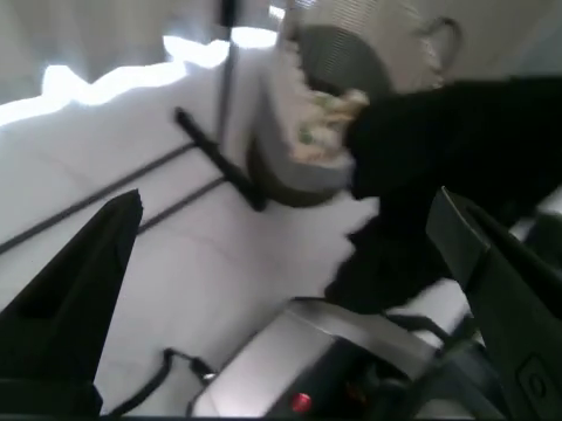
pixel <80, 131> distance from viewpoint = 1.00 m
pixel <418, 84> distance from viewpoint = 0.80 m
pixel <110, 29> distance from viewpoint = 1.07 m
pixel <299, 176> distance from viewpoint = 0.87 m
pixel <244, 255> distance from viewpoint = 0.97 m
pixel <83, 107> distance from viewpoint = 1.04 m
